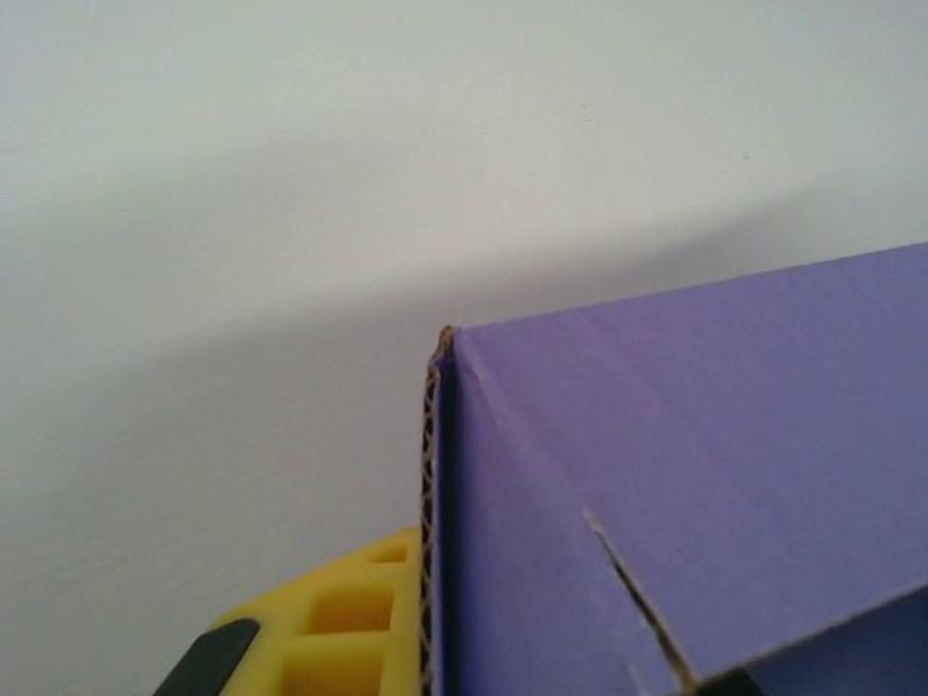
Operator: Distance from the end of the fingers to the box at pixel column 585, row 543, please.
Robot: 0.039 m
